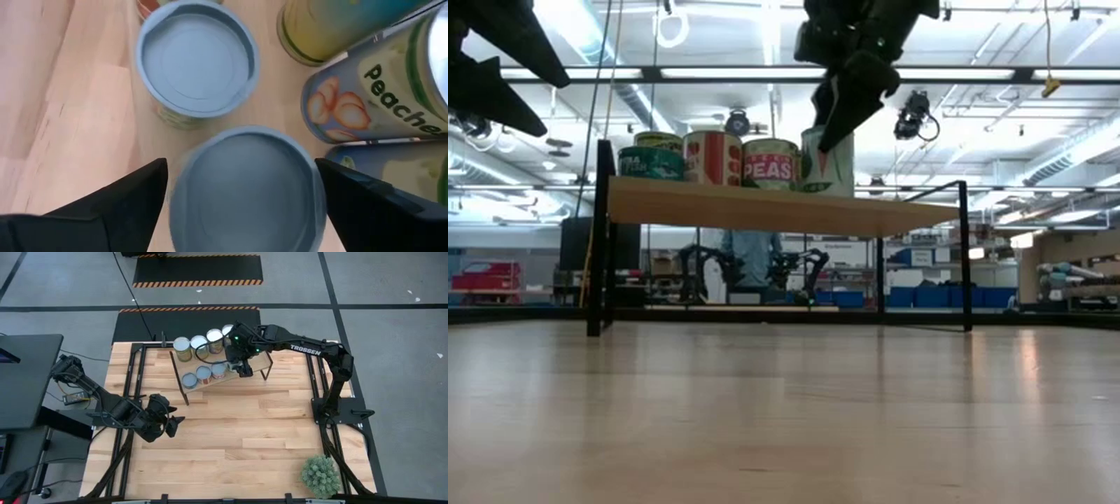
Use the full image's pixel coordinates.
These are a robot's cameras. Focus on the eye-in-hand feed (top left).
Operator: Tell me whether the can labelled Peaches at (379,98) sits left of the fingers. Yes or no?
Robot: No.
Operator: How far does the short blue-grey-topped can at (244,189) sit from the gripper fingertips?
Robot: Approximately 1.3 cm.
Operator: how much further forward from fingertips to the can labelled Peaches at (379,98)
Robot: Approximately 3.0 cm.
